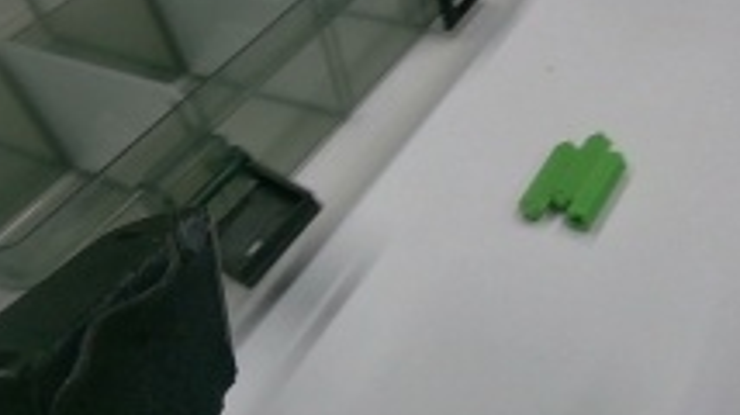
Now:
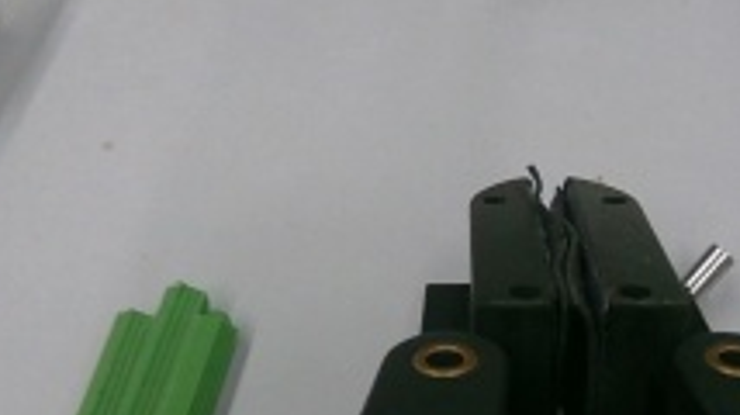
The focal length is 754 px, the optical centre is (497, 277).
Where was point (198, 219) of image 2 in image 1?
[602, 113]
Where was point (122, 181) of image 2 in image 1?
[557, 88]
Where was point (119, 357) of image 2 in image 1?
[556, 164]
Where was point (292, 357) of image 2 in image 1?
[654, 190]
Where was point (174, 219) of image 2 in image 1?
[587, 111]
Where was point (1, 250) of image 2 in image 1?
[482, 110]
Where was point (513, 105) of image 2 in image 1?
out of view
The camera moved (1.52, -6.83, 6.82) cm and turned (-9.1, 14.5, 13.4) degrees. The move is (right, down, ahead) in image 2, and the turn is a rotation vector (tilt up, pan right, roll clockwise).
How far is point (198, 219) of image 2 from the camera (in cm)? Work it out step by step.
Same point in image 1: (602, 113)
Lens distortion: small
Corrected for the turn = (602, 113) rotated by (9.1, -14.5, -13.4) degrees = (354, -17)
Parallax in y = -17 - 219 = -236 px
Pixels from centre = -17 - 277 = -294 px
Depth = (focal length × move down - pixels from centre × move ahead) / parallax = (754 × (-6.83) - (-294) × 6.82) / (-236) = (-5149.82 - (-2005.08)) / (-236) = -3144.74 / (-236) = 13.3 cm
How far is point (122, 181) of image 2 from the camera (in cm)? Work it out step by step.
Same point in image 1: (557, 88)
Lens distortion: small
Corrected for the turn = (557, 88) rotated by (9.1, -14.5, -13.4) degrees = (300, -37)
Parallax in y = -37 - 181 = -218 px
Pixels from centre = -37 - 277 = -314 px
Depth = (focal length × move down - pixels from centre × move ahead) / parallax = (754 × (-6.83) - (-314) × 6.82) / (-218) = (-5149.82 - (-2141.48)) / (-218) = -3008.34 / (-218) = 13.8 cm
